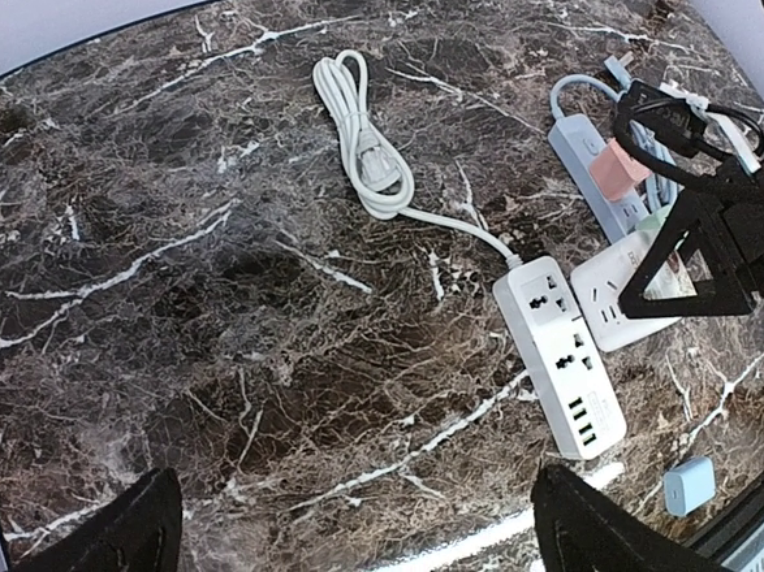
fingertips to the pale blue strip at (581,156): 15 inches.
